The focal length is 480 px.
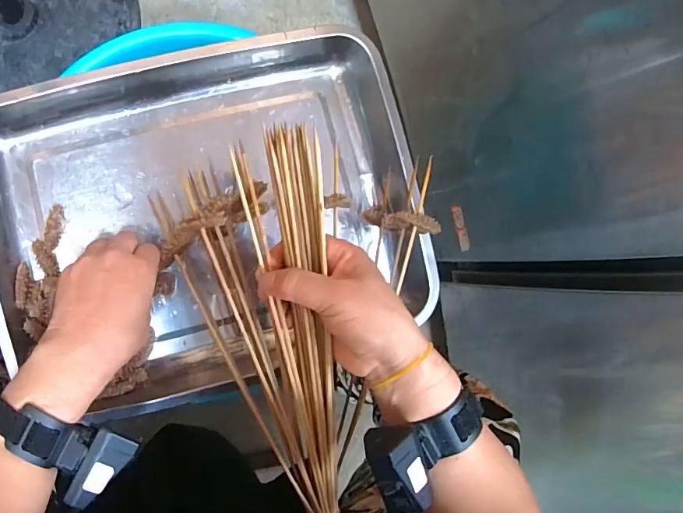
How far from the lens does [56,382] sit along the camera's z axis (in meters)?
0.254

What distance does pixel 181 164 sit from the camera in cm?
40.2

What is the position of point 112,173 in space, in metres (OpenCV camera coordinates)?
(-0.200, -0.070, 0.382)

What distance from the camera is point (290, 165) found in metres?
0.307

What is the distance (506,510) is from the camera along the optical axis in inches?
11.84

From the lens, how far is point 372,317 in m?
0.300

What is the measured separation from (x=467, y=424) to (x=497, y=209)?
342 millimetres

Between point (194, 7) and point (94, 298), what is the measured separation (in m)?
0.643

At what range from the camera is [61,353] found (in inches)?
10.36

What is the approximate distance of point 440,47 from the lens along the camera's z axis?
590 mm

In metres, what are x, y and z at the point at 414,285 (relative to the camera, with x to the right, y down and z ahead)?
(0.072, 0.029, 0.465)

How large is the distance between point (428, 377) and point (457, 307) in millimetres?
476

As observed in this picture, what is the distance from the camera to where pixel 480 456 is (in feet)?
1.016

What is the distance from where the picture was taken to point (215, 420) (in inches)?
27.47

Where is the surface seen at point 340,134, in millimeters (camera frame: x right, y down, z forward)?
(0, -119, 462)

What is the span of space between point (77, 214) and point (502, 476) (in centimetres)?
40.5
